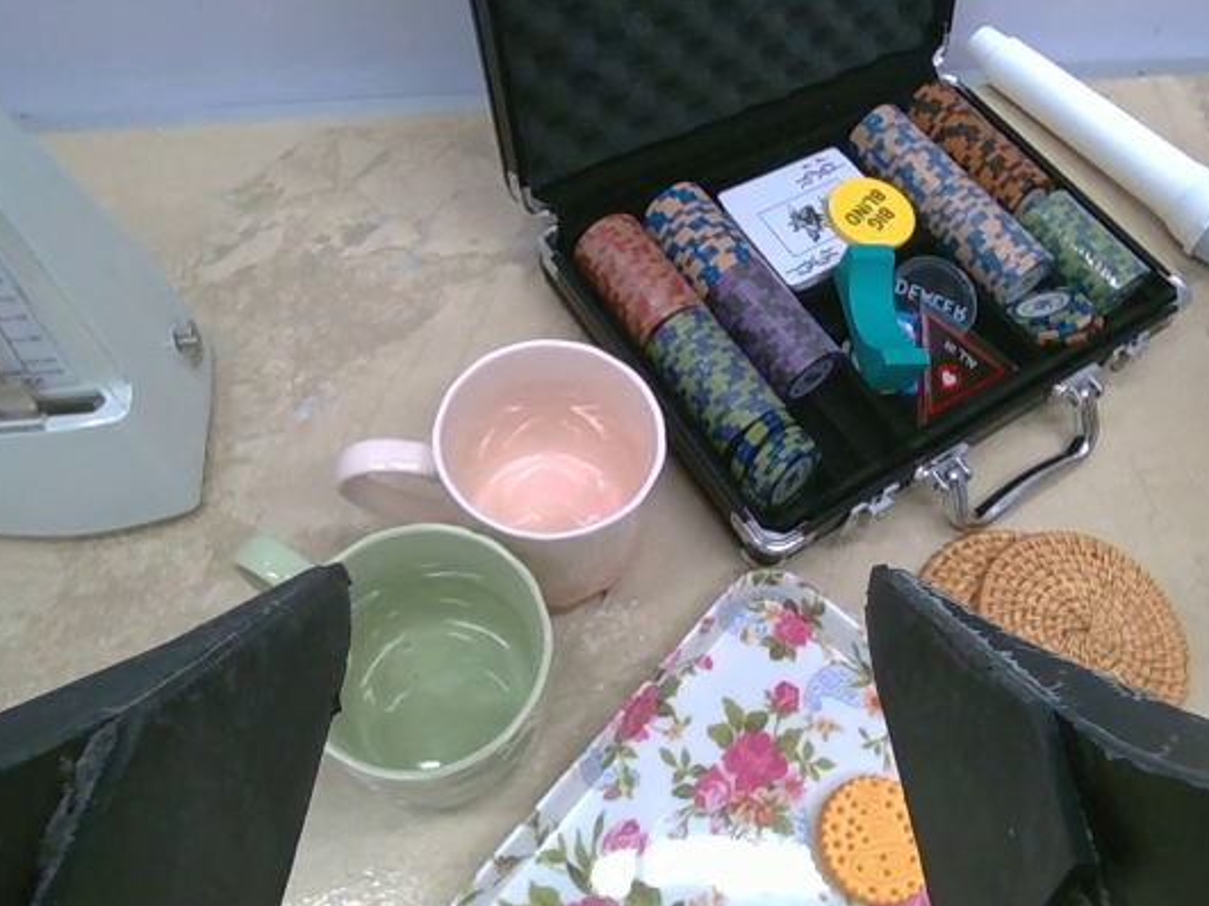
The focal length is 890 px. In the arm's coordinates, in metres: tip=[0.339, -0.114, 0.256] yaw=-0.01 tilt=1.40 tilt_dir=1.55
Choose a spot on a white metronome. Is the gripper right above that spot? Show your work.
White metronome: at (60, 358)
Spot straight below the gripper: (576, 816)
Offset right in the picture ≈ -0.201 m
Offset up in the picture ≈ 0.142 m
Picture right, in the arm's axes = (cos(yaw), sin(yaw)) = (cos(-0.01), sin(-0.01)) = (1.000, -0.010)
Picture up, in the arm's axes = (-sin(yaw), cos(yaw)) = (0.010, 1.000)
Move = offset right * picture right + offset up * picture up = -0.201 * (1.000, -0.010) + 0.142 * (0.010, 1.000) = (-0.200, 0.144) m
Target = tip + move = (0.339, -0.114) + (-0.200, 0.144) = (0.139, 0.030) m
Length of the move = sqrt((-0.200)^2 + 0.144^2) = 0.246 m
Lined up (within 0.02 m)? 0.246 >= 0.02, so no
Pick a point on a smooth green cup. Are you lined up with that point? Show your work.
Smooth green cup: at (449, 659)
Spot straight below the gripper: (576, 816)
Offset right in the picture ≈ -0.055 m
Offset up in the picture ≈ 0.059 m
Picture right, in the arm's axes = (cos(yaw), sin(yaw)) = (cos(-0.01), sin(-0.01)) = (1.000, -0.010)
Picture up, in the arm's axes = (-sin(yaw), cos(yaw)) = (0.010, 1.000)
Move = offset right * picture right + offset up * picture up = -0.055 * (1.000, -0.010) + 0.059 * (0.010, 1.000) = (-0.054, 0.060) m
Target = tip + move = (0.339, -0.114) + (-0.054, 0.060) = (0.285, -0.054) m
Length of the move = sqrt((-0.054)^2 + 0.060^2) = 0.081 m
Lined up (within 0.02 m)? 0.081 >= 0.02, so no
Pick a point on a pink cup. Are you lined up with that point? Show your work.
Pink cup: at (545, 454)
Spot straight below the gripper: (576, 816)
Offset right in the picture ≈ -0.022 m
Offset up in the picture ≈ 0.155 m
Picture right, in the arm's axes = (cos(yaw), sin(yaw)) = (cos(-0.01), sin(-0.01)) = (1.000, -0.010)
Picture up, in the arm's axes = (-sin(yaw), cos(yaw)) = (0.010, 1.000)
Move = offset right * picture right + offset up * picture up = -0.022 * (1.000, -0.010) + 0.155 * (0.010, 1.000) = (-0.020, 0.155) m
Target = tip + move = (0.339, -0.114) + (-0.020, 0.155) = (0.319, 0.041) m
Length of the move = sqrt((-0.020)^2 + 0.155^2) = 0.156 m
Lined up (within 0.02 m)? 0.156 >= 0.02, so no
